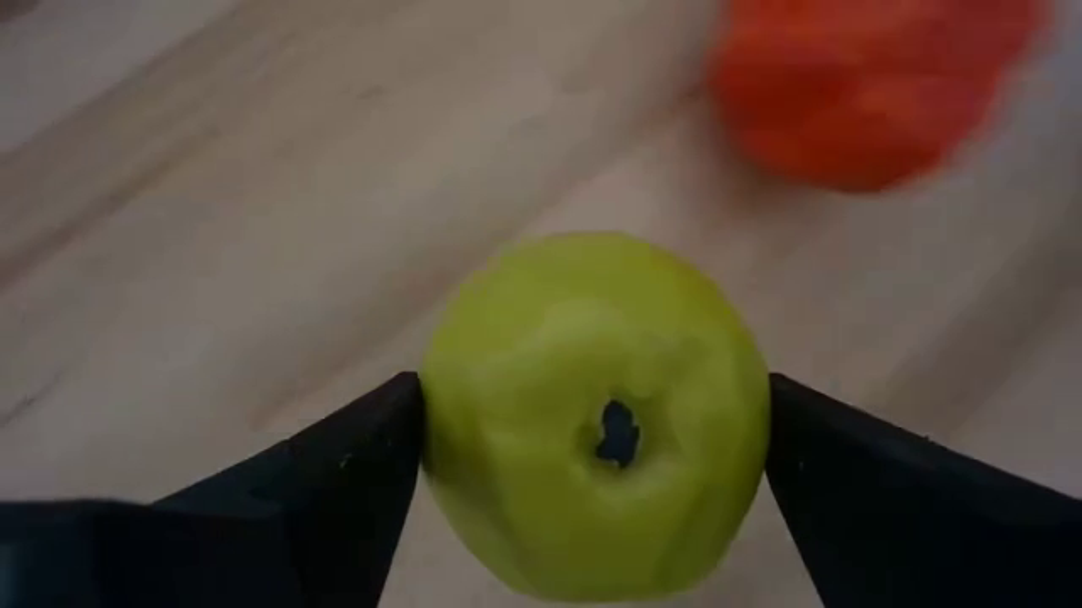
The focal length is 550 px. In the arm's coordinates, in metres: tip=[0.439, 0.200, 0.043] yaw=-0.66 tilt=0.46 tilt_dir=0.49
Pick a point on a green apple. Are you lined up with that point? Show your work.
Green apple: at (590, 414)
Spot straight below the gripper: (595, 404)
Offset right in the picture ≈ -0.007 m
Offset up in the picture ≈ 0.001 m
Picture right, in the arm's axes = (cos(yaw), sin(yaw)) = (cos(-0.66), sin(-0.66)) = (0.790, -0.613)
Picture up, in the arm's axes = (-sin(yaw), cos(yaw)) = (0.613, 0.790)
Move = offset right * picture right + offset up * picture up = -0.007 * (0.790, -0.613) + 0.001 * (0.613, 0.790) = (-0.005, 0.005) m
Target = tip + move = (0.439, 0.200) + (-0.005, 0.005) = (0.434, 0.205) m
Length of the move = sqrt((-0.005)^2 + 0.005^2) = 0.007 m
Lined up (within 0.02 m)? 0.007 < 0.02, so yes
